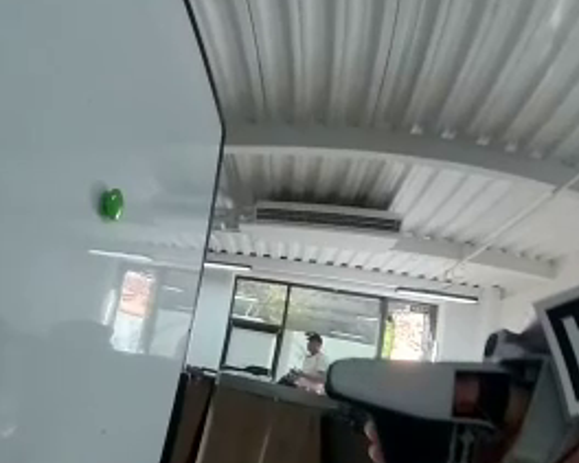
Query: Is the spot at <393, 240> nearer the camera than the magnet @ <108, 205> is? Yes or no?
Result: No
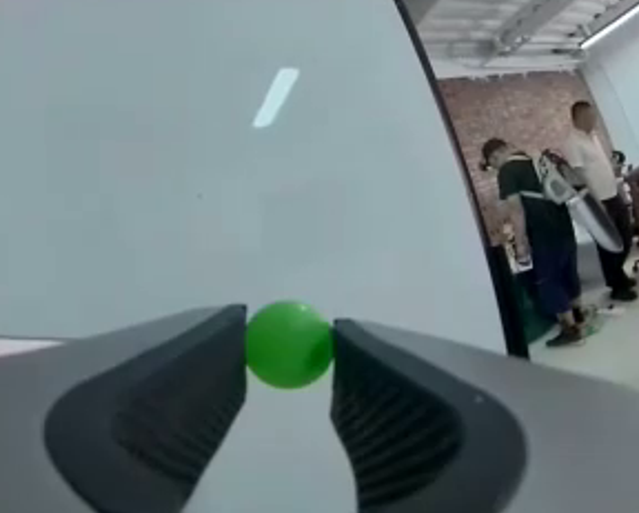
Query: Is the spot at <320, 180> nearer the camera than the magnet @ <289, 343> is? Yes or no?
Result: No
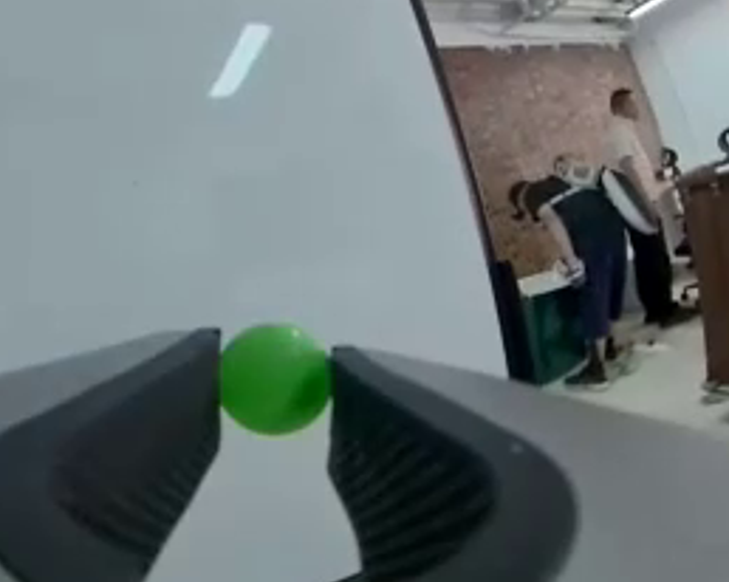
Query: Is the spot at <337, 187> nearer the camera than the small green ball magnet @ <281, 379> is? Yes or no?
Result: No
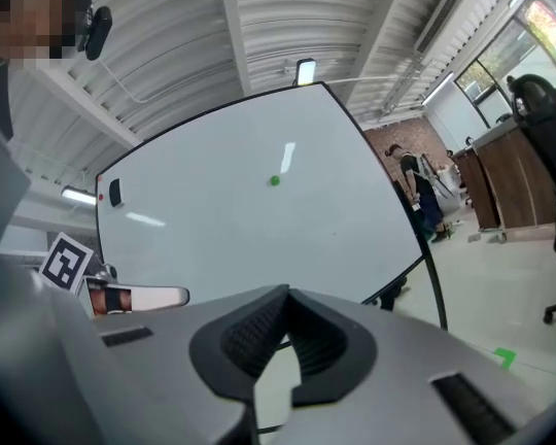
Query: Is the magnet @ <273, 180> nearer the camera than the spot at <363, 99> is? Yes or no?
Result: Yes
